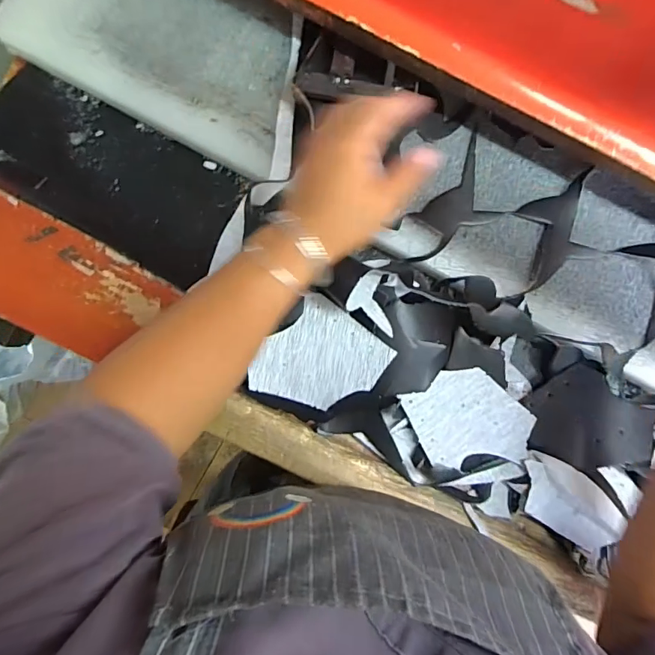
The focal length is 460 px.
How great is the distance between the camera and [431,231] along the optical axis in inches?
17.89

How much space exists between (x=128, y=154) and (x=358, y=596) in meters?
0.469

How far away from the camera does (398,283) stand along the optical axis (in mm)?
429

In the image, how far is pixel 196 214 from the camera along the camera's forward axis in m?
0.483

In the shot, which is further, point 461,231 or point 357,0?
point 461,231

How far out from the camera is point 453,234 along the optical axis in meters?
0.455

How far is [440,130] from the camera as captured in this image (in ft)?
1.501

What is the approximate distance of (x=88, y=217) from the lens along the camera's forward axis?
0.472m

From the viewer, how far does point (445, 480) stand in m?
0.443

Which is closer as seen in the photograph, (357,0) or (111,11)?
(357,0)

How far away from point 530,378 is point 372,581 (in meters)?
0.336

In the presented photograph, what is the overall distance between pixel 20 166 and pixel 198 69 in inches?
7.88

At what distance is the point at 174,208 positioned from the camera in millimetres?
483

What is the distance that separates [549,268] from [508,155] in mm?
122

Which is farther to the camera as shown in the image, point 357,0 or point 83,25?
point 83,25

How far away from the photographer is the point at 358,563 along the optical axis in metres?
0.235

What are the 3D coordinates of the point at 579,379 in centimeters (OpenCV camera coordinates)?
(26.2, 5.4, 47.6)

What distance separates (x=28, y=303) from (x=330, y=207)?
1.097 feet

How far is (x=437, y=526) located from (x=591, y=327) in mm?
278

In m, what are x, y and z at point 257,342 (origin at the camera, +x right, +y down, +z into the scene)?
(-0.053, 0.011, 0.348)

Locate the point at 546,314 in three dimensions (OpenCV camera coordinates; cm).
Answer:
(21.9, -1.3, 45.9)
